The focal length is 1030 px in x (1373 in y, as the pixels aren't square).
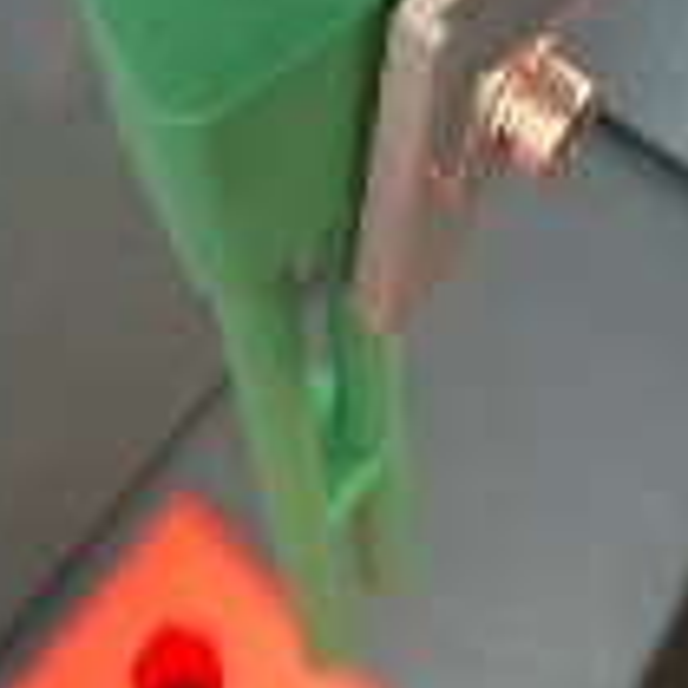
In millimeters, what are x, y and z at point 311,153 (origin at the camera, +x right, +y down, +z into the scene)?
(-4, -17, 122)

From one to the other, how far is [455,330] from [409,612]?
0.124 metres

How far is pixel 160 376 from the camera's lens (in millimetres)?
471

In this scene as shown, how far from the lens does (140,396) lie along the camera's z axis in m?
0.464

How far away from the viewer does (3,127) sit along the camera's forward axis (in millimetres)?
421

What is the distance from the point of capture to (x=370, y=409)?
0.194 metres

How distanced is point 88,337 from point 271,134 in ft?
1.130

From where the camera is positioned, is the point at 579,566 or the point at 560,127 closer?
the point at 560,127

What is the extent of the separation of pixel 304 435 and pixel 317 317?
0.365m

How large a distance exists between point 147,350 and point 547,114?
37.3 cm

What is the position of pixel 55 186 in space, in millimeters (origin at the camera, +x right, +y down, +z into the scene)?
(-126, -52, 437)

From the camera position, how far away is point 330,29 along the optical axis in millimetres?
117

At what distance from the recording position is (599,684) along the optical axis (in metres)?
0.447

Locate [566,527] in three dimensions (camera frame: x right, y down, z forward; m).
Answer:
(0.099, 0.062, 0.481)

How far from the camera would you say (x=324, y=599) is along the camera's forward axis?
0.680 ft

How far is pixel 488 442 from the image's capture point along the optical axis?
1.640 feet

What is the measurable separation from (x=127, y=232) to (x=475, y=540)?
0.618 ft

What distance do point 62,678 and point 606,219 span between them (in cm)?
34.9

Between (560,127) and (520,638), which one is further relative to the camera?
(520,638)

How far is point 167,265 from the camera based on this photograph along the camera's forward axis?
0.473 meters
